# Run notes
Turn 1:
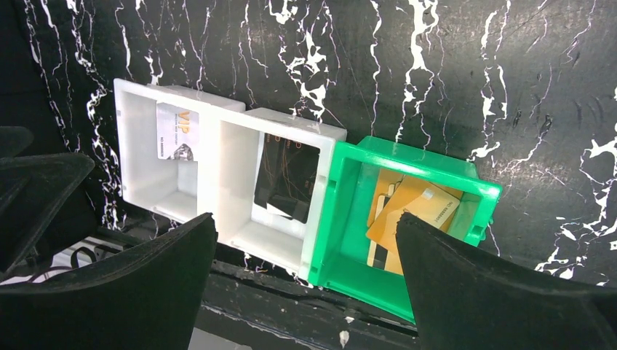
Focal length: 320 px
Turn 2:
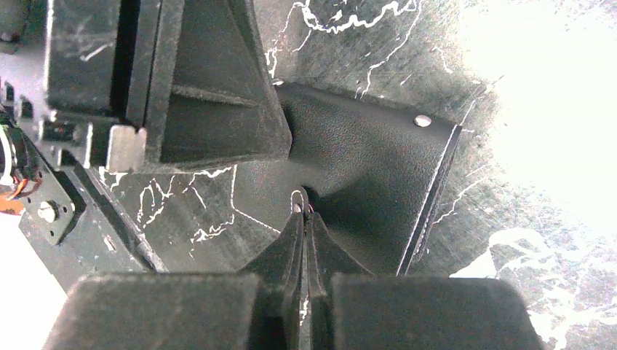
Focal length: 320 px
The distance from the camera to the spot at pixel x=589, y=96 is 11.6 centimetres.
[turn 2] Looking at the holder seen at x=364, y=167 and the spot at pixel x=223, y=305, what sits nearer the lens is the spot at pixel x=223, y=305.
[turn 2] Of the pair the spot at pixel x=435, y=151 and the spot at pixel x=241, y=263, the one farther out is the spot at pixel x=241, y=263.
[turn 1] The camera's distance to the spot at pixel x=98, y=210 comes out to 54.0 centimetres.
